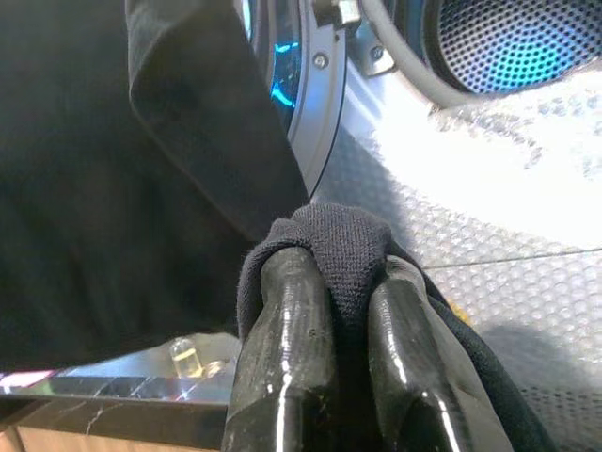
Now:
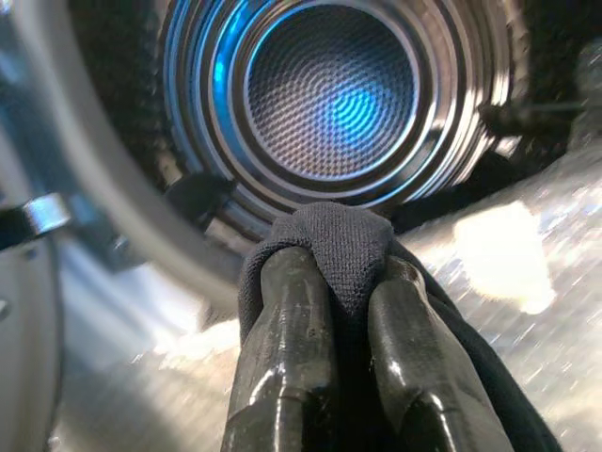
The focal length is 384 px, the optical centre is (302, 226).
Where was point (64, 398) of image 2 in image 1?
[324, 158]
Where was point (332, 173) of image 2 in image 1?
hidden
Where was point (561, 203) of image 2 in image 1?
out of view
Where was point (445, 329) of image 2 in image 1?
on the gripper
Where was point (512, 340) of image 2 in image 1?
out of view
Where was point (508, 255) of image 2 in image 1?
out of view
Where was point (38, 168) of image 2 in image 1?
out of view
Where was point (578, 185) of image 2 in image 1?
out of view
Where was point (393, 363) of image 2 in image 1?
on the gripper
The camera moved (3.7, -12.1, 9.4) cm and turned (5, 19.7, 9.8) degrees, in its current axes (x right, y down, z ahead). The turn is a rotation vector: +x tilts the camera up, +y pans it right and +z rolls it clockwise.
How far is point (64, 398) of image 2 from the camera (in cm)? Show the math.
In image 1: (324, 158)
Lens distortion: small
Without the rotation = (324, 158) rotated by (-5, -19.7, -9.8) degrees = (180, 199)
Parallax in y = 199 - 398 = -199 px
Pixels from centre = 199 - 226 = -27 px
Depth = (focal length × move down - pixels from centre × move ahead) / parallax = (384 × (-12.1) - (-27) × 9.4) / (-199) = (-4646.4 - (-253.8)) / (-199) = -4392.6 / (-199) = 22.1 cm
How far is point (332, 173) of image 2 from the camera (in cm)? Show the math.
In image 1: hidden, so can't triangulate
Depth ≈ 76.2 cm
